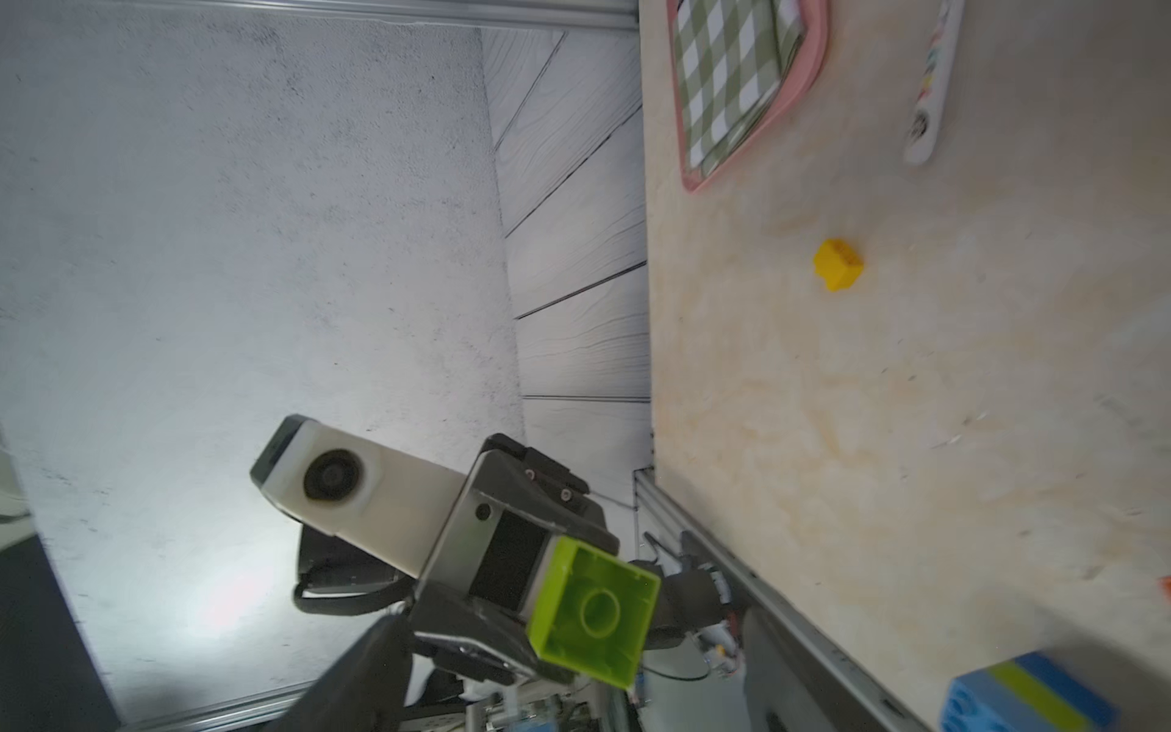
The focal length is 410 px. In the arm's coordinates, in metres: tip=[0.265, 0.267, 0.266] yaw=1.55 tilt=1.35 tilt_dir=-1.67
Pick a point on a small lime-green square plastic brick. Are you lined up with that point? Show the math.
Small lime-green square plastic brick: pixel (595, 601)
Where the gripper would land, going straight down: right of the image
Gap right in the image ~ -0.019 m
Gap up in the image ~ -0.016 m
Image right, in the arm's axes = (cos(yaw), sin(yaw)) = (cos(1.55), sin(1.55)) = (0.021, 1.000)
Image up, in the arm's axes = (-sin(yaw), cos(yaw)) = (-1.000, 0.021)
Move = gap right * image right + gap up * image up = -0.019 * (0.021, 1.000) + (-0.016) * (-1.000, 0.021) = (0.016, -0.019) m
Goal = tip + move = (0.265, 0.267) + (0.016, -0.019) = (0.281, 0.248) m
Length of the move = sqrt(0.016**2 + (-0.019)**2) = 0.025 m
Lined up (within 0.02 m)? 0.025 >= 0.02, so no
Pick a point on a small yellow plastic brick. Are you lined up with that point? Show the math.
Small yellow plastic brick: pixel (835, 260)
Where the gripper would land, going straight down: right of the image
Gap right in the image ~ -0.194 m
Gap up in the image ~ 0.052 m
Image right, in the arm's axes = (cos(yaw), sin(yaw)) = (cos(1.55), sin(1.55)) = (0.021, 1.000)
Image up, in the arm's axes = (-sin(yaw), cos(yaw)) = (-1.000, 0.021)
Move = gap right * image right + gap up * image up = -0.194 * (0.021, 1.000) + 0.052 * (-1.000, 0.021) = (-0.056, -0.193) m
Goal = tip + move = (0.265, 0.267) + (-0.056, -0.193) = (0.209, 0.074) m
Length of the move = sqrt((-0.056)**2 + (-0.193)**2) = 0.201 m
Lined up (within 0.02 m)? 0.201 >= 0.02, so no
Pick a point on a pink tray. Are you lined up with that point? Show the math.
Pink tray: pixel (778, 105)
Where the gripper would land, going straight down: right of the image
Gap right in the image ~ -0.298 m
Gap up in the image ~ 0.161 m
Image right, in the arm's axes = (cos(yaw), sin(yaw)) = (cos(1.55), sin(1.55)) = (0.021, 1.000)
Image up, in the arm's axes = (-sin(yaw), cos(yaw)) = (-1.000, 0.021)
Move = gap right * image right + gap up * image up = -0.298 * (0.021, 1.000) + 0.161 * (-1.000, 0.021) = (-0.167, -0.295) m
Goal = tip + move = (0.265, 0.267) + (-0.167, -0.295) = (0.098, -0.028) m
Length of the move = sqrt((-0.167)**2 + (-0.295)**2) = 0.339 m
Lined up (within 0.02 m)? 0.339 >= 0.02, so no
